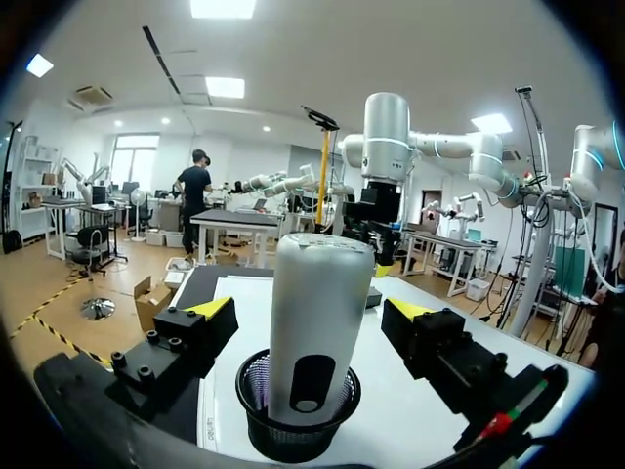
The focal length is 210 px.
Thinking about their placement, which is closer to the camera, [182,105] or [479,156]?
[479,156]

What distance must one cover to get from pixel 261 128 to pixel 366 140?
4.415 m

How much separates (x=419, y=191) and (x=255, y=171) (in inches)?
195.91

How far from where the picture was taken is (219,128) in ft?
13.467

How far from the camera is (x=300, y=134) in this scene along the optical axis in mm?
4397

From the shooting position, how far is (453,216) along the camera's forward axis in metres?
2.845

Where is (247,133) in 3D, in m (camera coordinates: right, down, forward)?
(-1.557, -2.286, 4.452)

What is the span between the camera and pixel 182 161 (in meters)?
4.252

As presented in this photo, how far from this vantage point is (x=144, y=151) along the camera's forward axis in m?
3.858

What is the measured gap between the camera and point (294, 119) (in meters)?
3.595

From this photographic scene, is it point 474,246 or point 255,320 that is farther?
point 474,246

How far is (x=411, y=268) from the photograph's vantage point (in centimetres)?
336.9

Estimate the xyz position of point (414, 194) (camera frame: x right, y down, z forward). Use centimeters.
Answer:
(329.5, -106.4, 601.6)

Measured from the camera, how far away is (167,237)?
291.3cm

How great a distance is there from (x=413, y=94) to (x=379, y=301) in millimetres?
2792

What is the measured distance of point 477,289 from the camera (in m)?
2.170

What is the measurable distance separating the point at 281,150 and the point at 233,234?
7.842 feet

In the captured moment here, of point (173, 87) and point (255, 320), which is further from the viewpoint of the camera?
point (173, 87)

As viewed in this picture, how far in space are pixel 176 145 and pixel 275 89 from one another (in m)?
3.323

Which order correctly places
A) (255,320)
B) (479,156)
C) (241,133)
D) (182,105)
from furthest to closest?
(241,133) > (182,105) > (479,156) > (255,320)

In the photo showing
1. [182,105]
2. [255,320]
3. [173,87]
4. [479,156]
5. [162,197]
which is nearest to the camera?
[255,320]

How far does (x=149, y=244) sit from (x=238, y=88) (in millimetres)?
3014

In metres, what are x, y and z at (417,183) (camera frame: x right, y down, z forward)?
(3.387, -1.440, 5.924)
